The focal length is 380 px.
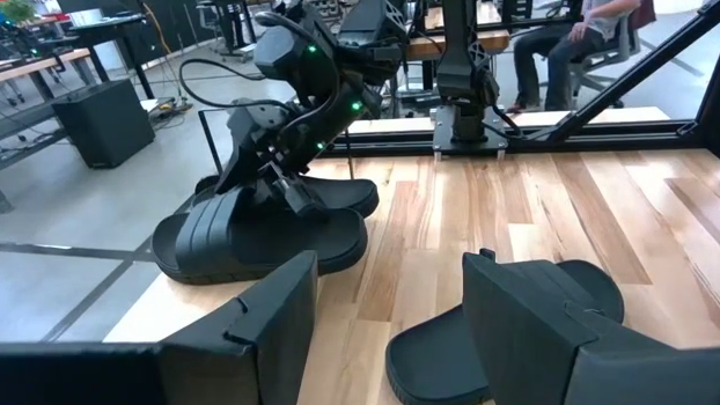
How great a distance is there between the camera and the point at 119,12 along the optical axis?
145.56 inches

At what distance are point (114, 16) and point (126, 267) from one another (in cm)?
292.5

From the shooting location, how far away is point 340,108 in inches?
15.11

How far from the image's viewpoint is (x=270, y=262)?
1.273 ft

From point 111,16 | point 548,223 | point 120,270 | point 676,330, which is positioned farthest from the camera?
point 111,16

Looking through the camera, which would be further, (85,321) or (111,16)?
(111,16)

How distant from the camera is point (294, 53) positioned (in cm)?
33.4

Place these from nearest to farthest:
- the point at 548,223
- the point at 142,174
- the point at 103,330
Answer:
the point at 548,223 < the point at 103,330 < the point at 142,174

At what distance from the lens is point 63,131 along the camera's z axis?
331.1 cm

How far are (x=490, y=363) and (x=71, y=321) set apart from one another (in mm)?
2230

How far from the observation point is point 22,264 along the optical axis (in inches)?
85.44

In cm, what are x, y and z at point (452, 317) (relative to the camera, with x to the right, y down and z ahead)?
(8.8, 11.0, 35.6)

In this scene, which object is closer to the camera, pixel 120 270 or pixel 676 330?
pixel 676 330

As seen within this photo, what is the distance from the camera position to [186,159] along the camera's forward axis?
10.403 ft

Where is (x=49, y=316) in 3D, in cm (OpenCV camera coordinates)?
(-149.7, 55.0, 178.7)

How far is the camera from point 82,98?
296.5 cm

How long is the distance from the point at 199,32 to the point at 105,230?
361.4 cm

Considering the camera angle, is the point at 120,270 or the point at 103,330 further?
the point at 120,270

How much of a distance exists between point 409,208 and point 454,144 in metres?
0.185

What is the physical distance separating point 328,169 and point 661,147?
22.19 inches

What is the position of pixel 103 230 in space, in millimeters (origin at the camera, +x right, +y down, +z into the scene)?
(-1641, 182, 2384)

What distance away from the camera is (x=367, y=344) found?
375 mm

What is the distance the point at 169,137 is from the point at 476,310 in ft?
13.553
